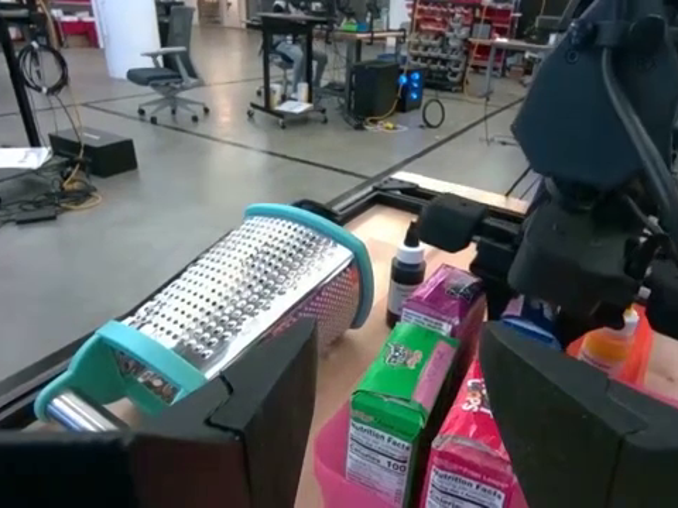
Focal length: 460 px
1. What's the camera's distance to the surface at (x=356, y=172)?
That's 3.43 metres.
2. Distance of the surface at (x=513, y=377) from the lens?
Looks like 0.09 metres.
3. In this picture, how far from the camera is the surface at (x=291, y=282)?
0.37 metres or so.
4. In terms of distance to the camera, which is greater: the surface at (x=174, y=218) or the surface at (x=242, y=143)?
Farther: the surface at (x=242, y=143)
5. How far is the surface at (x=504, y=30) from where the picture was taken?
That's 5.25 metres.
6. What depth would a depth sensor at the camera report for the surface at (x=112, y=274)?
2.14 metres, roughly.
